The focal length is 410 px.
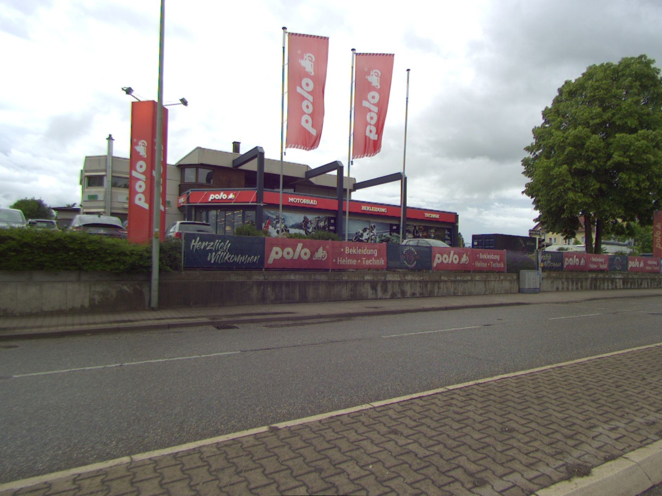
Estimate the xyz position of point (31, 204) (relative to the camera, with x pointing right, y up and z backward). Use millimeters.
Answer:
(-53274, 7461, -70951)

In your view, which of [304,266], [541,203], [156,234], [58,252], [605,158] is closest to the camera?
[58,252]

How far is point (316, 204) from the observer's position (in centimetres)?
3290

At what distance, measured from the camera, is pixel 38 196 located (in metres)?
72.3

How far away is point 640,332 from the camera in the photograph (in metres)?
8.66

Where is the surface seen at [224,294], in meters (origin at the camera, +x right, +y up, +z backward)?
(-3.18, -1.35, -12.07)

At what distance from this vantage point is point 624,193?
3201 centimetres

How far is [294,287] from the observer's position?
1333cm

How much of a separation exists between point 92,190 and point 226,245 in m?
24.9

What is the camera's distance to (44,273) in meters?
9.70

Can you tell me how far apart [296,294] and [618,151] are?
29.5 meters

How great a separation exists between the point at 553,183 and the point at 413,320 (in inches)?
1149

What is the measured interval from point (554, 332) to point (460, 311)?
3.87m

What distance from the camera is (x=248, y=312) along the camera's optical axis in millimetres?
12366

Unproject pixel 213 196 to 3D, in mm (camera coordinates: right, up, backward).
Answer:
(-8901, 3723, -30573)

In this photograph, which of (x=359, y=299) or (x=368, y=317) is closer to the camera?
(x=368, y=317)

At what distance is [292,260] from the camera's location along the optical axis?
13518 mm

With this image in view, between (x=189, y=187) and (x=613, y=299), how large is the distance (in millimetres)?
27299

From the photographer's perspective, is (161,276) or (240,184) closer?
(161,276)

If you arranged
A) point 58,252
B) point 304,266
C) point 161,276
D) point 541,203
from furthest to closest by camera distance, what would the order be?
point 541,203 → point 304,266 → point 161,276 → point 58,252

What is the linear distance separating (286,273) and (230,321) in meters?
3.67

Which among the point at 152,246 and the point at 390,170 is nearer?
the point at 152,246

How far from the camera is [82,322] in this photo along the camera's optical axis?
330 inches
